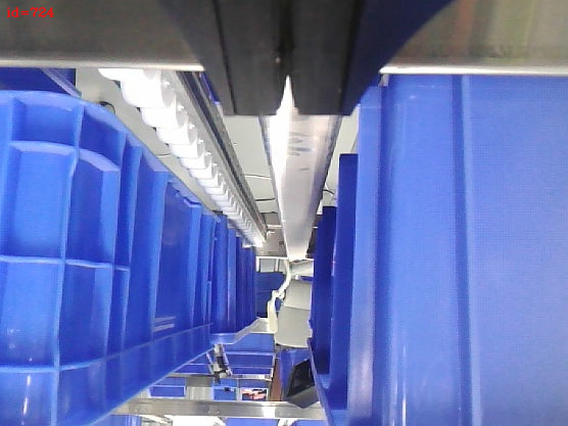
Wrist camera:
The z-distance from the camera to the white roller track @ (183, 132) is 38.8 cm.
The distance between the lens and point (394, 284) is 20.2 cm.
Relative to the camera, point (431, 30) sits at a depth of 20.0 cm.
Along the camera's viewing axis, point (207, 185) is 54.0 cm out.
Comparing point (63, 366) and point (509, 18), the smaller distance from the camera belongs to point (509, 18).
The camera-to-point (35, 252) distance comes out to 23.1 cm.
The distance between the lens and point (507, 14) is 20.1 cm.
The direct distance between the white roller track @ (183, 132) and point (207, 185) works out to 15.5 cm.
